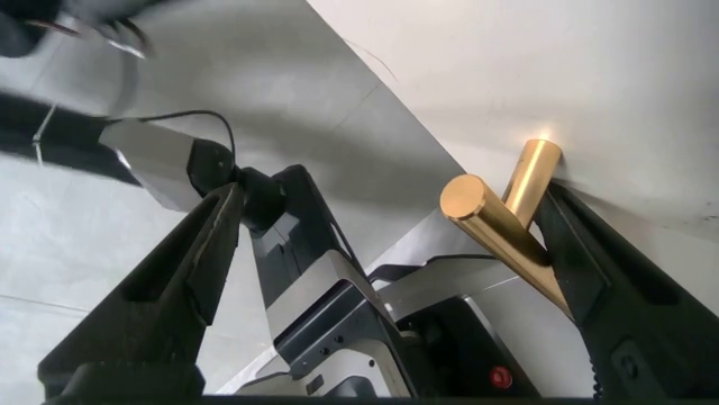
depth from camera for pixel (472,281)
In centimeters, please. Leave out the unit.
81.7
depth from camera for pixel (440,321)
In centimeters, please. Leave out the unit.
77.5
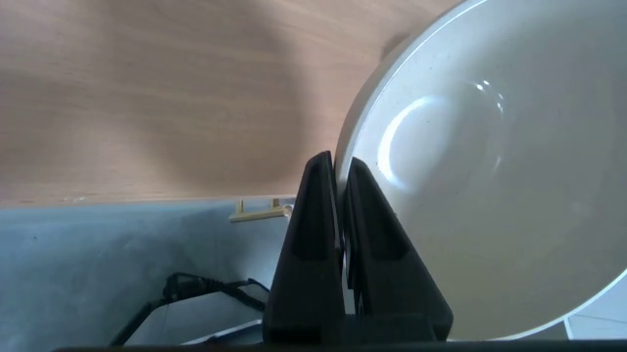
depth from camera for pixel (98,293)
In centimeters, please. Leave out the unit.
76.1
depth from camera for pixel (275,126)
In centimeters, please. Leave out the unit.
20.9
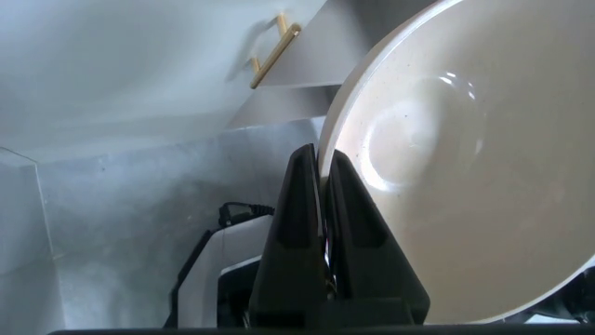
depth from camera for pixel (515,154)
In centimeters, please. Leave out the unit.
15.4
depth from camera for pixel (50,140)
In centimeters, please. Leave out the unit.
46.8
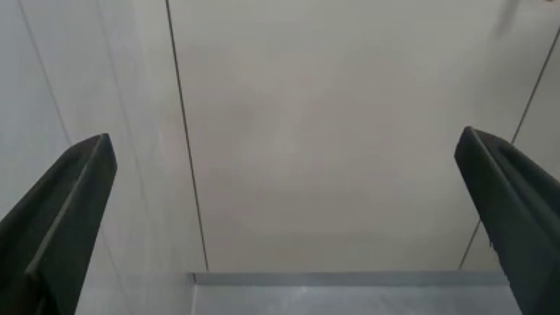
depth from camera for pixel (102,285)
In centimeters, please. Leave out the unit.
34.6
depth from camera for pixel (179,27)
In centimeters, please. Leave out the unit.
45.3
